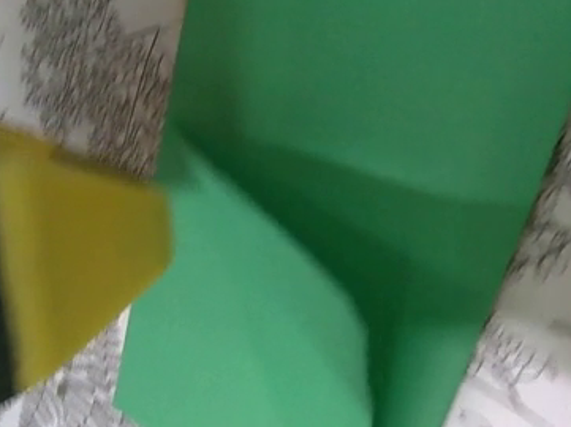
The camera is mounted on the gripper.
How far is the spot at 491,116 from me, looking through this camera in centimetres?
11.2

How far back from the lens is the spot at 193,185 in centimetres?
15.9

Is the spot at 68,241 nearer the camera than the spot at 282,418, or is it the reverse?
spot at 68,241

